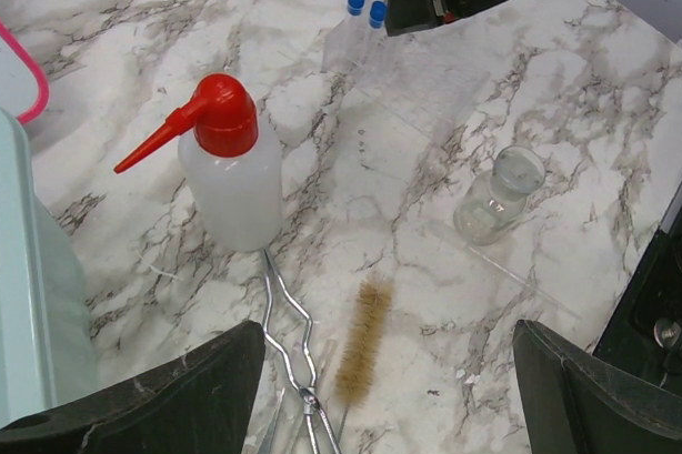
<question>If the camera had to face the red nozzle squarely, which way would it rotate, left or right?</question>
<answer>Left.</answer>
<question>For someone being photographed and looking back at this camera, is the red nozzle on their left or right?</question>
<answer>Right.</answer>
